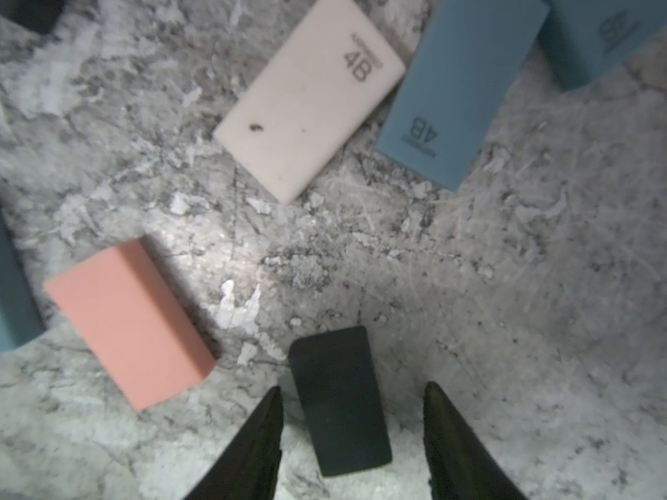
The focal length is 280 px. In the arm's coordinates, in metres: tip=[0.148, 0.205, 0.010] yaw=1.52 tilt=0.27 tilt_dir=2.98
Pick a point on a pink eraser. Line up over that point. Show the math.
Pink eraser: at (129, 319)
Where the gripper would land: (356, 403)
Offset right in the image ≈ -0.065 m
Offset up in the image ≈ 0.033 m
Image right, in the arm's axes = (cos(yaw), sin(yaw)) = (cos(1.52), sin(1.52)) = (0.051, 0.999)
Image up, in the arm's axes = (-sin(yaw), cos(yaw)) = (-0.999, 0.051)
Move = offset right × image right + offset up × image up = -0.065 × (0.051, 0.999) + 0.033 × (-0.999, 0.051) = (-0.036, -0.063) m
Goal = tip + move = (0.148, 0.205) + (-0.036, -0.063) = (0.112, 0.142) m
Length of the move = √((-0.036)² + (-0.063)²) = 0.073 m
Lined up before moving (within 0.02 m)? 0.073 ≥ 0.02, so no
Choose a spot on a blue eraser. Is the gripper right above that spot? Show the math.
Blue eraser: at (454, 95)
Where the gripper would land: (356, 403)
Offset right in the image ≈ 0.025 m
Offset up in the image ≈ 0.088 m
Image right, in the arm's axes = (cos(yaw), sin(yaw)) = (cos(1.52), sin(1.52)) = (0.051, 0.999)
Image up, in the arm's axes = (-sin(yaw), cos(yaw)) = (-0.999, 0.051)
Move = offset right × image right + offset up × image up = 0.025 × (0.051, 0.999) + 0.088 × (-0.999, 0.051) = (-0.087, 0.029) m
Goal = tip + move = (0.148, 0.205) + (-0.087, 0.029) = (0.061, 0.234) m
Length of the move = √((-0.087)² + 0.029²) = 0.092 m
Lined up (within 0.02 m)? 0.092 ≥ 0.02, so no
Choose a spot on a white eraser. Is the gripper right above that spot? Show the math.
White eraser: at (311, 95)
Where the gripper would land: (356, 403)
Offset right in the image ≈ -0.012 m
Offset up in the image ≈ 0.089 m
Image right, in the arm's axes = (cos(yaw), sin(yaw)) = (cos(1.52), sin(1.52)) = (0.051, 0.999)
Image up, in the arm's axes = (-sin(yaw), cos(yaw)) = (-0.999, 0.051)
Move = offset right × image right + offset up × image up = -0.012 × (0.051, 0.999) + 0.089 × (-0.999, 0.051) = (-0.090, -0.007) m
Goal = tip + move = (0.148, 0.205) + (-0.090, -0.007) = (0.058, 0.198) m
Length of the move = √((-0.090)² + (-0.007)²) = 0.090 m
Lined up (within 0.02 m)? 0.090 ≥ 0.02, so no
